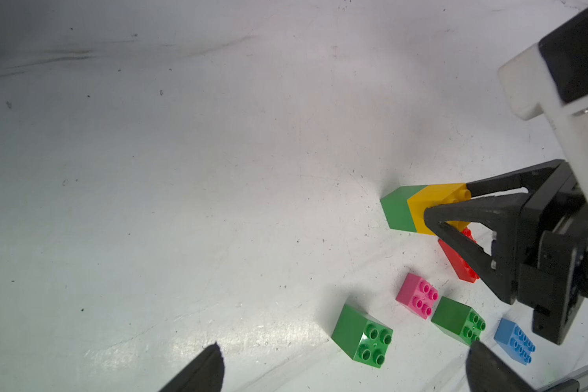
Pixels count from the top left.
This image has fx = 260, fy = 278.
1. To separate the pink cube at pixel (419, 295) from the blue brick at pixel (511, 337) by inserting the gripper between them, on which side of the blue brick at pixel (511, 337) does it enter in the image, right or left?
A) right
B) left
B
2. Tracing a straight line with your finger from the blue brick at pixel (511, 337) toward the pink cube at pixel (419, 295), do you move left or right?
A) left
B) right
A
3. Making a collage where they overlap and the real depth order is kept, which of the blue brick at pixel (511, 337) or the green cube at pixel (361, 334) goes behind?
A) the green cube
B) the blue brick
B
